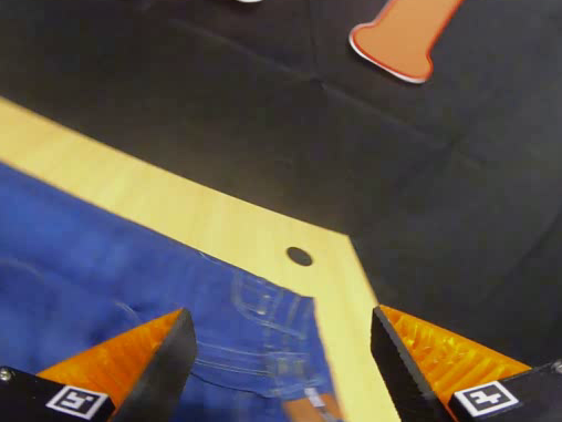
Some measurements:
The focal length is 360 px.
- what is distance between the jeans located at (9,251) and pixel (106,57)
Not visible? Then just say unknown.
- approx. 35.2 centimeters
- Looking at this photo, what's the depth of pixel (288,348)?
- approx. 38.9 centimeters
